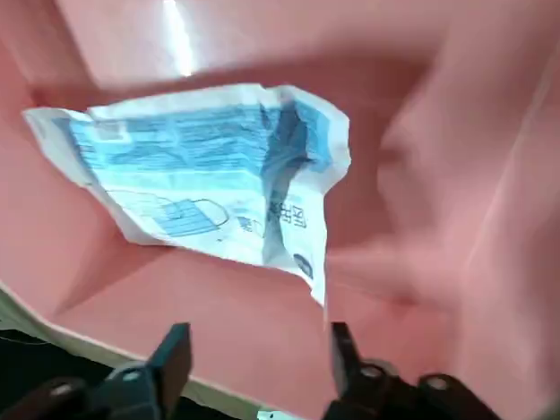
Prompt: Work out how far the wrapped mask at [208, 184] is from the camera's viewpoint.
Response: 0.207 m

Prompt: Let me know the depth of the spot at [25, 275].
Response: 0.264 m

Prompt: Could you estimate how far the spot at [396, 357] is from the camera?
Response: 0.231 m

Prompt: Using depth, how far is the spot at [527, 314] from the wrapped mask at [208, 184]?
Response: 0.165 m

